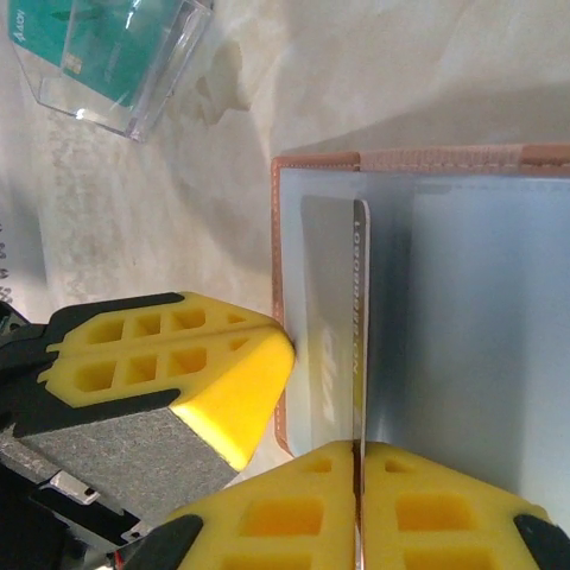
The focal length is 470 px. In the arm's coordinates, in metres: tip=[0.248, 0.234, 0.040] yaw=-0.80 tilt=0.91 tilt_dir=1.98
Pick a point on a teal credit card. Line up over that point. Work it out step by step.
Teal credit card: at (112, 38)
Where the gripper would land: (428, 435)
Gap right in the image ≈ -0.166 m
Gap up in the image ≈ 0.125 m
Image right, in the arm's axes = (cos(yaw), sin(yaw)) = (cos(-0.80), sin(-0.80)) = (0.697, -0.717)
Image up, in the arm's axes = (-sin(yaw), cos(yaw)) = (0.717, 0.697)
Move = gap right × image right + gap up × image up = -0.166 × (0.697, -0.717) + 0.125 × (0.717, 0.697) = (-0.026, 0.206) m
New position = tip + move = (0.248, 0.234) + (-0.026, 0.206) = (0.222, 0.440) m
Distance to move = √((-0.026)² + 0.206²) = 0.208 m
Lined up already (within 0.02 m)? 0.208 ≥ 0.02, so no
